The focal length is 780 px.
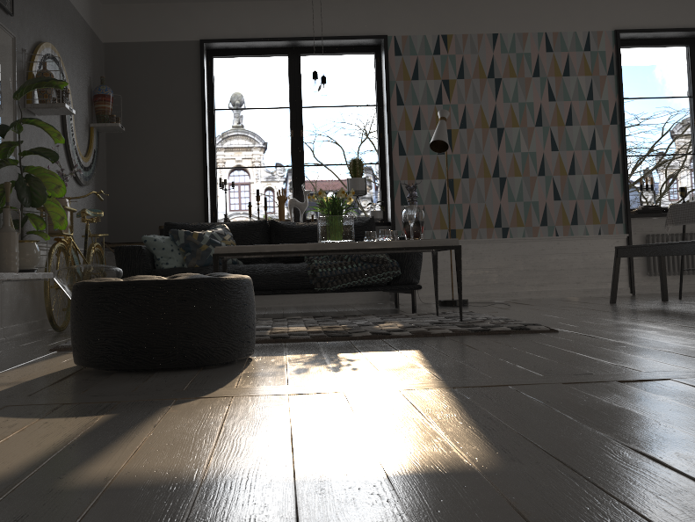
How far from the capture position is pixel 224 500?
121 centimetres

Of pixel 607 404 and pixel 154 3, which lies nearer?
pixel 607 404

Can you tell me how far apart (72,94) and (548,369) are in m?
4.94

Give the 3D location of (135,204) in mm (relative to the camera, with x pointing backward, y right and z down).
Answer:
(-7346, -2030, -543)

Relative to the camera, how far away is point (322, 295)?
7769 mm

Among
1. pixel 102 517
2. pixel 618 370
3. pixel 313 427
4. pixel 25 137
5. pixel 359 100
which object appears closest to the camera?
pixel 102 517

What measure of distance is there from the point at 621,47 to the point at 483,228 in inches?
94.8

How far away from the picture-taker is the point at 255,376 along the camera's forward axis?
104 inches

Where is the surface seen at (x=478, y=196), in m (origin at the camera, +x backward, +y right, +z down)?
(-7.63, 1.27, -0.63)

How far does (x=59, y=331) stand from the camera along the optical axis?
4995 millimetres

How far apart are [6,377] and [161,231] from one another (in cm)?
428

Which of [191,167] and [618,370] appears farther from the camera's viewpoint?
[191,167]

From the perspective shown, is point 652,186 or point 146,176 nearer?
point 146,176

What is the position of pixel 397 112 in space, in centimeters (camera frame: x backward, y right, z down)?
(-757, 49, -145)

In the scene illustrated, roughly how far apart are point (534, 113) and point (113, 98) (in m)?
4.11

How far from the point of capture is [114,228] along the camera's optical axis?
7.32 m

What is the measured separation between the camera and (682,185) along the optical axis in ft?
131

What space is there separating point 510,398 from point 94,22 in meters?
6.23

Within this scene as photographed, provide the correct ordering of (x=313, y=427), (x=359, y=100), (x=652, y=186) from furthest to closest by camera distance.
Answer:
(x=359, y=100) → (x=652, y=186) → (x=313, y=427)

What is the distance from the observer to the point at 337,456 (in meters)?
1.48

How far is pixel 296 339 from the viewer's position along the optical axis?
3859 mm

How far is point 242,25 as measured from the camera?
7.45 meters

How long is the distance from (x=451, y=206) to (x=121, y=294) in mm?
5198
